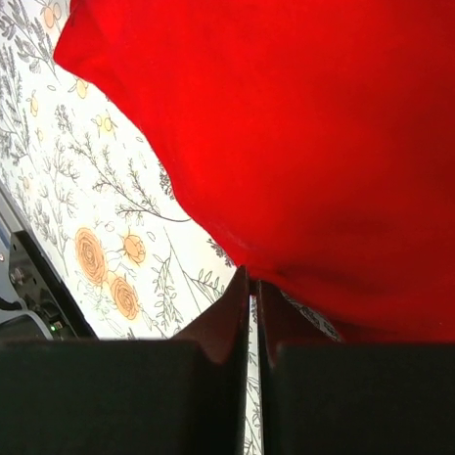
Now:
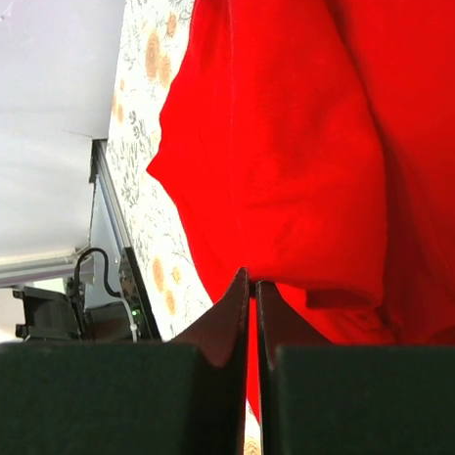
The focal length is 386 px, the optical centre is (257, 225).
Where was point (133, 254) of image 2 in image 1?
[32, 240]
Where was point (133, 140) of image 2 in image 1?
[2, 44]
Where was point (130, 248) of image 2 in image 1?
[24, 231]
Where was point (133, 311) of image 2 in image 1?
[51, 325]
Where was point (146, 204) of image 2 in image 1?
[47, 147]
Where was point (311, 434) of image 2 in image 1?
on the gripper
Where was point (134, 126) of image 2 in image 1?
[0, 19]
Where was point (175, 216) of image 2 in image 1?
[119, 144]
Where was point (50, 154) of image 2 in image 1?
out of view
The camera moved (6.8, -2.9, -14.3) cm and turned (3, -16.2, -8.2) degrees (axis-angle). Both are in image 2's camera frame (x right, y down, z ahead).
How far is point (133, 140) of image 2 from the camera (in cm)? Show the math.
Same point in image 1: (2, 44)
Lens distortion: small
Without the rotation = (2, 44) rotated by (-3, 16.2, 8.2) degrees = (162, 65)
Disparity in y = 65 - 140 = -75 px
Pixels from centre = 65 - 225 = -160 px
Depth = (focal length * move down - pixels from centre * move ahead) / disparity = (386 * (-2.9) - (-160) * (-14.3)) / (-75) = (-1119.4 - 2288) / (-75) = -3407.4 / (-75) = 45.4 cm
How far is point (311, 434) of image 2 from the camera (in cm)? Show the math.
Same point in image 1: it moves with the camera, so can't triangulate
Depth by eye ~ 2.9 cm
